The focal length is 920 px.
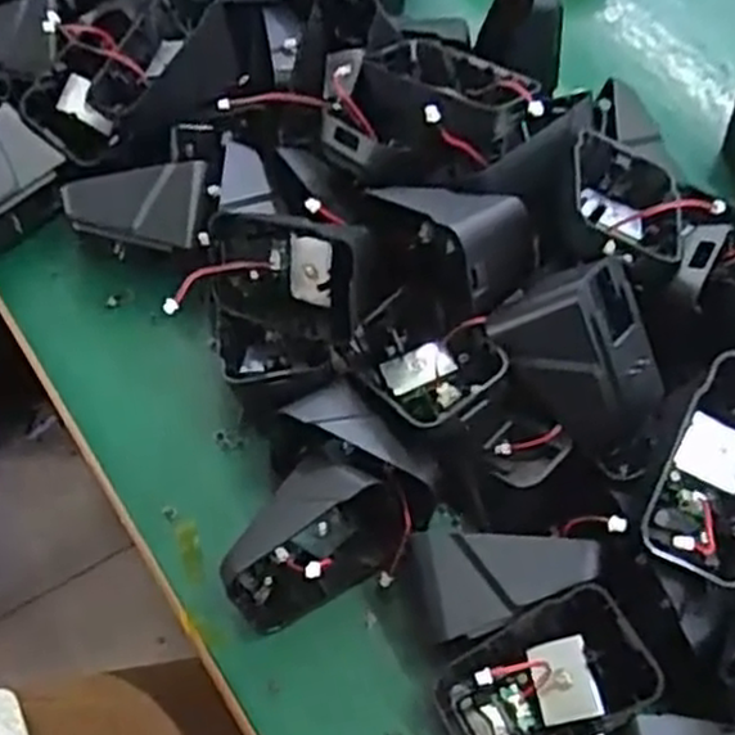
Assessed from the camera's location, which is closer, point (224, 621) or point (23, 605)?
point (224, 621)

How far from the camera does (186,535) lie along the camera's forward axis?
14.33 inches

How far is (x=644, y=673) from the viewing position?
0.957ft

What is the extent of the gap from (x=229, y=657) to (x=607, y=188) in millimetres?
238

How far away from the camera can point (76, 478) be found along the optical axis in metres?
1.17

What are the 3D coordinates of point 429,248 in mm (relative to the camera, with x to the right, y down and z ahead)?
(25, -48, 394)

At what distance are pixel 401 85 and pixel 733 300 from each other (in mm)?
165

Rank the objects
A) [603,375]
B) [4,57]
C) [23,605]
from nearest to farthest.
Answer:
1. [603,375]
2. [4,57]
3. [23,605]

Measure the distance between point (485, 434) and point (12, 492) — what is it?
98.3cm

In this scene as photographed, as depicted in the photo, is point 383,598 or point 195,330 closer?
point 383,598

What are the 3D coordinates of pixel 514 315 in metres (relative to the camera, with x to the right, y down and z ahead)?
(0.053, -0.018, 0.342)

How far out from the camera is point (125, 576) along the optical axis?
1.13m

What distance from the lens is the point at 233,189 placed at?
16.47 inches

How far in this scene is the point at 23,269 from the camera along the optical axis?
439 millimetres

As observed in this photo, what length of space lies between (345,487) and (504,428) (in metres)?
0.07

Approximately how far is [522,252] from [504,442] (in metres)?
0.07

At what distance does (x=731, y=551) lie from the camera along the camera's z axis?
30.2 cm

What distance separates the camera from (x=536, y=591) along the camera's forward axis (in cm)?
31.1

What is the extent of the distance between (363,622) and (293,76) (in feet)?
0.86

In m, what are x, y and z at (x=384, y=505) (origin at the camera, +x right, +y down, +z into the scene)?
(0.006, 0.053, 0.342)

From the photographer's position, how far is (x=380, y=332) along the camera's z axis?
383 millimetres

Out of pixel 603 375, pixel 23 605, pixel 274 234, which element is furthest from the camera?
pixel 23 605

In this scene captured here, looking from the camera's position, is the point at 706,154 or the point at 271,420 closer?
the point at 271,420
